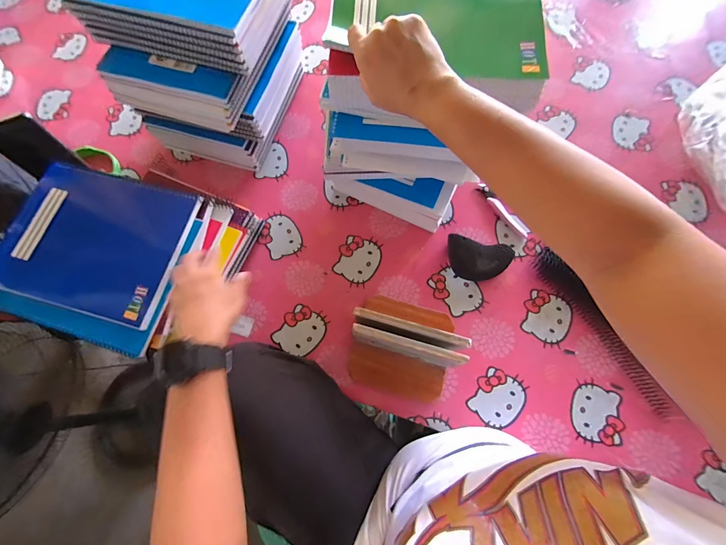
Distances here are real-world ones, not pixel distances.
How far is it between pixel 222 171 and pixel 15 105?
0.509 m

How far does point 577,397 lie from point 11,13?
1.392 m

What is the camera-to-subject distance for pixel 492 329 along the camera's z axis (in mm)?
507

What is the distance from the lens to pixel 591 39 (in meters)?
0.661

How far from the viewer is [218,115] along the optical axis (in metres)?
0.468

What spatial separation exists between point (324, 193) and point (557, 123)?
0.462 metres

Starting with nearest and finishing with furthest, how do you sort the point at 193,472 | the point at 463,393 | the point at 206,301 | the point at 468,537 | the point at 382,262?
1. the point at 468,537
2. the point at 193,472
3. the point at 206,301
4. the point at 463,393
5. the point at 382,262

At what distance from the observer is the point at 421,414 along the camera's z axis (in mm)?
478

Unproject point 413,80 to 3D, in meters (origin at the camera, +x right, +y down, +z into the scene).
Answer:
(0.047, -0.180, 0.299)

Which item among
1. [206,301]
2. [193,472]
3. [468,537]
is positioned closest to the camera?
[468,537]

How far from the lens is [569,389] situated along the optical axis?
479 mm

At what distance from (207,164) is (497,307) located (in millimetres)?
590

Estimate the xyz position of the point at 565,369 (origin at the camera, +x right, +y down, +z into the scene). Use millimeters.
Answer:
(309, 147, 486)

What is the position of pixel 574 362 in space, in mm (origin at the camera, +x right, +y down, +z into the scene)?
(324, 138, 488)

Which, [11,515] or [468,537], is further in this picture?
[11,515]

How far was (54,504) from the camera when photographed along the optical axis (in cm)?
122.7

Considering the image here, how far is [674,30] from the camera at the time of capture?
2.063 ft

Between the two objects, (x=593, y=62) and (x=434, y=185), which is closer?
(x=434, y=185)

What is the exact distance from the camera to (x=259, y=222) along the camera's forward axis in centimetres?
55.0

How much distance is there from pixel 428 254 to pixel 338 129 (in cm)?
24.7

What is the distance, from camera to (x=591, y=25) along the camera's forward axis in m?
0.672

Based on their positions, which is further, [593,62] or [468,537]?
[593,62]

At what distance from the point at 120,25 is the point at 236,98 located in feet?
0.533
